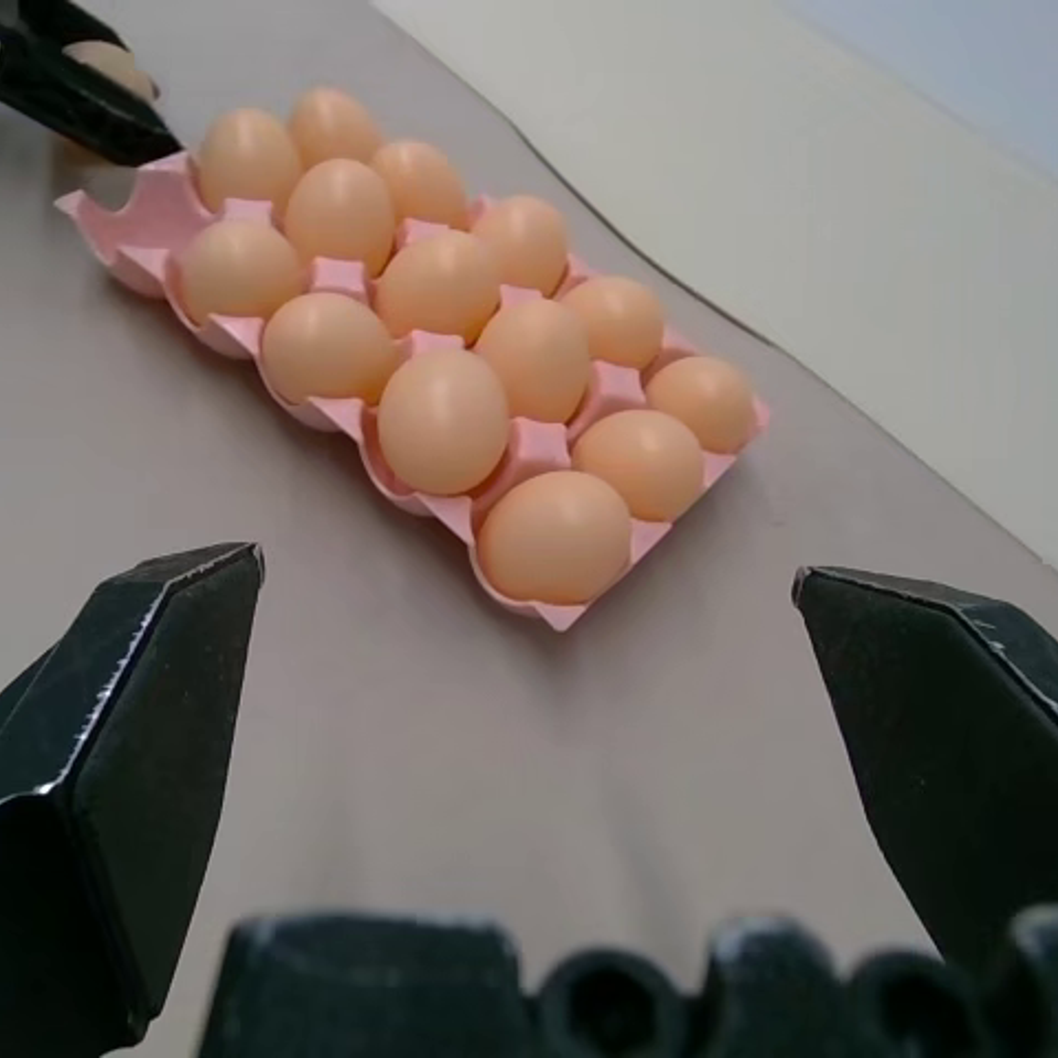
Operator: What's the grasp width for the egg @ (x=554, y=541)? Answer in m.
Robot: About 0.043m.
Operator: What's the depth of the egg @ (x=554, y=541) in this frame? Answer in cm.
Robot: About 24.4cm.
